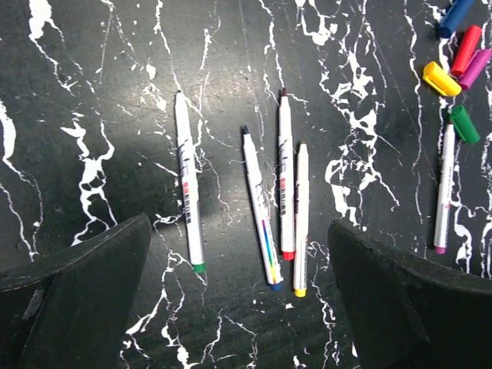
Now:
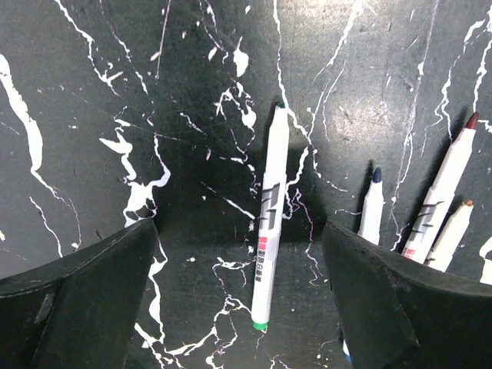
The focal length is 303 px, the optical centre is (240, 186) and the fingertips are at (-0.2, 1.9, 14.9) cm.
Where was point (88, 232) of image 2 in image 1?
[49, 209]
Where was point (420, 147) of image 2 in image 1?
[265, 112]
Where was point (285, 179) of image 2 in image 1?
[192, 142]
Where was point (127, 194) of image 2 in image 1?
[82, 168]
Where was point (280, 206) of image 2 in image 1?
[193, 162]
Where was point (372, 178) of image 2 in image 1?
[244, 134]
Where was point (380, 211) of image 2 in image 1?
[256, 157]
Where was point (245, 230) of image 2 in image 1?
[173, 186]
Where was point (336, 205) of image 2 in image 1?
[228, 157]
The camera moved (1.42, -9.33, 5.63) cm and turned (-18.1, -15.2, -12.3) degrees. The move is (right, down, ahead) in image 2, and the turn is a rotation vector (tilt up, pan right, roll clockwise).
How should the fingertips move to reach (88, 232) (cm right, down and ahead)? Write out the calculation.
Match in image 1: (49, 209)
Lens distortion: small
Without the rotation = (49, 209) rotated by (18.1, 15.2, 12.3) degrees = (151, 84)
Shift in y = 84 - 232 = -148 px
Pixels from centre = 84 - 186 = -102 px
Depth = (focal length × move down - pixels from centre × move ahead) / shift = (303 × (-9.33) - (-102) × 5.63) / (-148) = (-2826.99 - (-574.26)) / (-148) = -2252.73 / (-148) = 15.2 cm
Right of the camera = (x - centre x) × depth / focal length = (88 - 240) × 15.2 / 303 = -7.6 cm
Down from the camera = (y - centre y) × depth / focal length = (232 - 186) × 15.2 / 303 = 2.3 cm
Offset = (right, down, depth) - fingertips = (-7.6, 2.3, 15.2) - (-0.2, 1.9, 14.9) = (-7.4, 0.4, 0.3) cm
If I closed now, would that point be between the fingertips? no
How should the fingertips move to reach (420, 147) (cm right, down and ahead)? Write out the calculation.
Match in image 1: (265, 112)
Lens distortion: small
Without the rotation = (265, 112) rotated by (18.1, 15.2, 12.3) degrees = (391, 7)
Shift in y = 7 - 147 = -140 px
Pixels from centre = 7 - 186 = -179 px
Depth = (focal length × move down - pixels from centre × move ahead) / shift = (303 × (-9.33) - (-179) × 5.63) / (-140) = (-2826.99 - (-1007.77)) / (-140) = -1819.22 / (-140) = 13.0 cm
Right of the camera = (x - centre x) × depth / focal length = (420 - 240) × 13.0 / 303 = 7.7 cm
Down from the camera = (y - centre y) × depth / focal length = (147 - 186) × 13.0 / 303 = -1.7 cm
Offset = (right, down, depth) - fingertips = (7.7, -1.7, 13.0) - (-0.2, 1.9, 14.9) = (7.9, -3.6, -1.9) cm
If I closed now, would that point be between the fingertips? no
